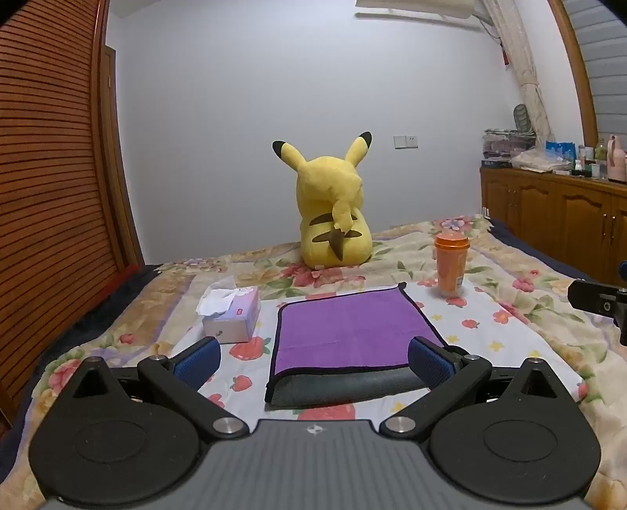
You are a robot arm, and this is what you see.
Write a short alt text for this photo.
A robot gripper faces a bed with a floral cover in a room with pale walls and wooden furniture.

How far back from the lens is the orange cup at column 451, row 263?
About 0.596 m

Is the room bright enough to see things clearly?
Yes, the room is evenly lit and most things look clear.

closer one? the yellow Pikachu plush at column 333, row 212 / the tissue box at column 231, row 316
The tissue box

distance camera the purple towel at column 349, row 330
About 0.554 m

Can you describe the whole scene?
A black and grey gripper reaches over a bed with a floral cover, where a purple cloth with dark edging lies on a white sheet printed with strawberries. A tissue box and an orange lidded cup sit on either side of the cloth, and a yellow Pikachu plush sits at the back, facing away. Behind the bed are a pale wall, a slatted wooden door on the left and a wooden cabinet with assorted items on top on the right.

